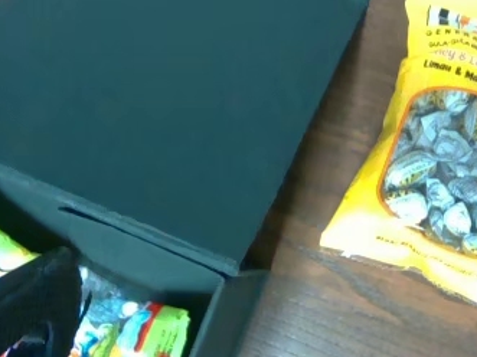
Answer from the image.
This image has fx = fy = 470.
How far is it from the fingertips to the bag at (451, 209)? 14.9 cm
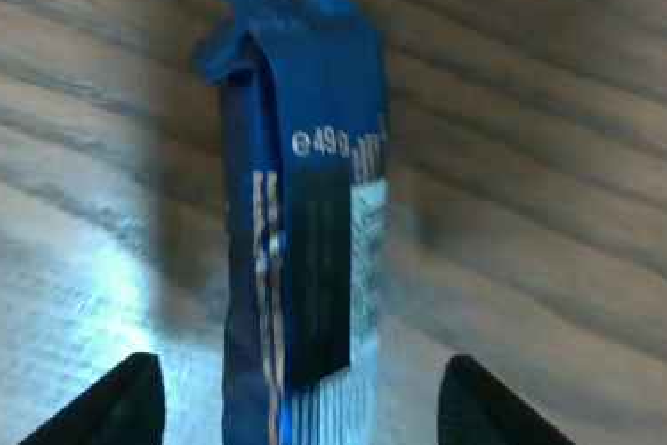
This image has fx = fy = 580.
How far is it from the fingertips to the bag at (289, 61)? 5.2 cm
